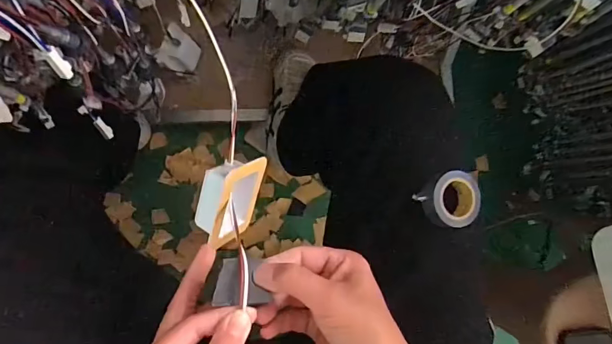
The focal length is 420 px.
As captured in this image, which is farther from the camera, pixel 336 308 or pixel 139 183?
pixel 139 183

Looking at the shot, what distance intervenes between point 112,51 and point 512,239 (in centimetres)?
94.4

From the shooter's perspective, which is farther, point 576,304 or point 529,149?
point 529,149

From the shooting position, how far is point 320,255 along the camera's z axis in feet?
1.02

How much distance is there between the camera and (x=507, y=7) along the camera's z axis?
1.565 feet

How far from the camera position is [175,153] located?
0.92 m

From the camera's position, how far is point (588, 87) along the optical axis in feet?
2.59

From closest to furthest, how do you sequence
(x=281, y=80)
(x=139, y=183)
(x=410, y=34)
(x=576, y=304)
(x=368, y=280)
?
(x=368, y=280) → (x=576, y=304) → (x=410, y=34) → (x=281, y=80) → (x=139, y=183)

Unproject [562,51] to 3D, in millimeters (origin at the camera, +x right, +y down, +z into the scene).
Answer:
(479, -225, 779)

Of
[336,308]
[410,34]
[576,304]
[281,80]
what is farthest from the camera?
[281,80]

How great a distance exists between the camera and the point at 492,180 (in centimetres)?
106.5

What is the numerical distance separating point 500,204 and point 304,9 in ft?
2.27

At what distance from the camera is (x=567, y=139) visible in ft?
2.89

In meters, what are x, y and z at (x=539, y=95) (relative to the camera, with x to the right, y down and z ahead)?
(0.497, -0.162, 0.886)

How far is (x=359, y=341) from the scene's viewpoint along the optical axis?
26.8 centimetres

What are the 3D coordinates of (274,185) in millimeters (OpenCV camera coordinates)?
(-74, 32, 961)

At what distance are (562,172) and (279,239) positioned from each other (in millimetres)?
636

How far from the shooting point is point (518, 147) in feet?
3.24

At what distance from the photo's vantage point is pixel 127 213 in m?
0.89

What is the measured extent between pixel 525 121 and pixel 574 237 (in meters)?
0.27

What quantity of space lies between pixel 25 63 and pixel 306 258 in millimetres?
336

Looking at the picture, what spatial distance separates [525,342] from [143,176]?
0.77 metres

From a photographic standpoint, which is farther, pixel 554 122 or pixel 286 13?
pixel 554 122
